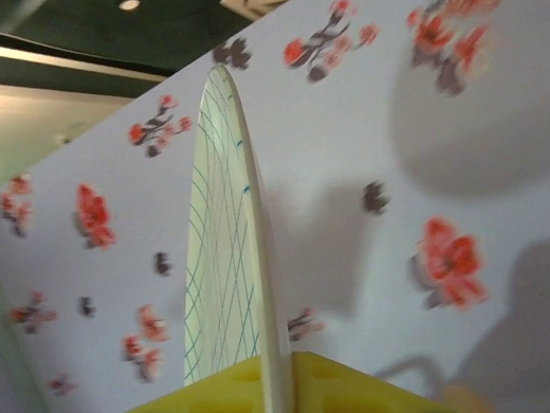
Estimate the camera's range to pixel (101, 390). Answer in meters. Digits only.
Answer:
0.780
does pixel (65, 88) sit further than 2 metres away from the lens
Answer:
yep
Please tell me the depth of pixel (503, 127) as seen from the camera. Answer in meters. Digits only.
Answer:
0.455
Please report the distance between the lens and pixel (388, 27). Answer in meters. Digits only.
Answer:
0.485
camera to pixel (146, 36) distance pls
Answer in meters. Digits only.
Answer:
2.838
